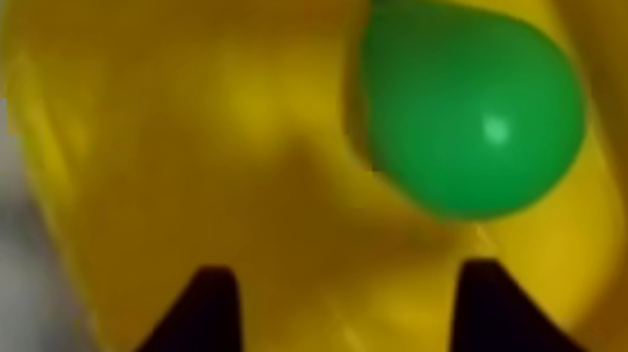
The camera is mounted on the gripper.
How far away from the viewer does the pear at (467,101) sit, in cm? 24.6
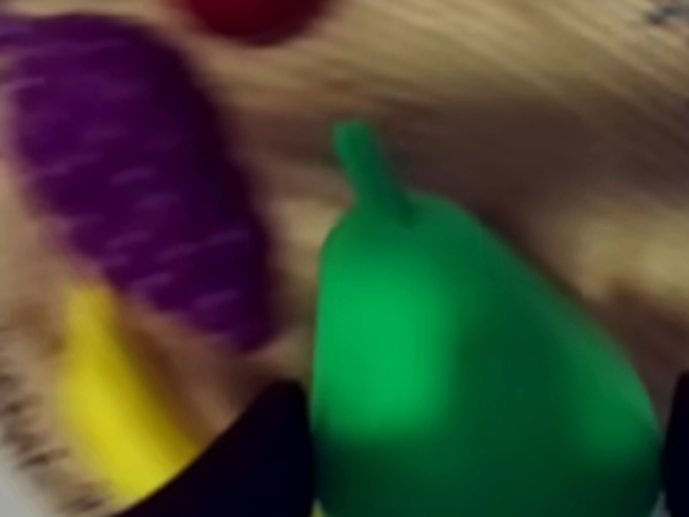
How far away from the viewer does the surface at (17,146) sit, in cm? 23.5
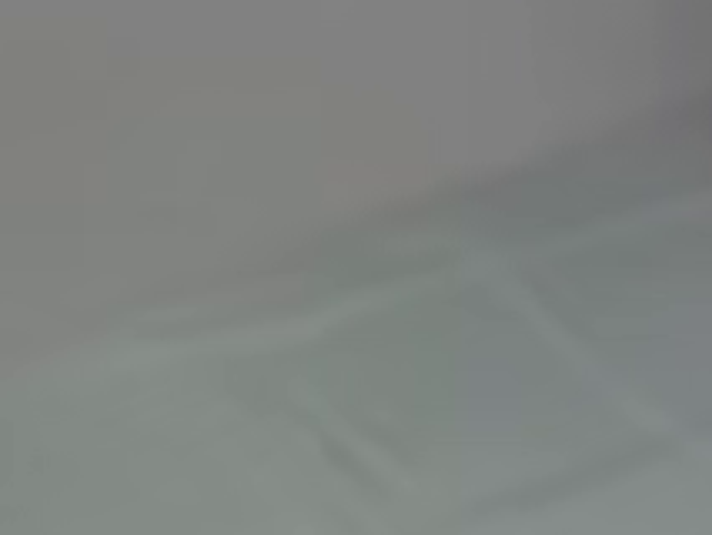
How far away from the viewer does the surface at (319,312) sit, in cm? 83.0
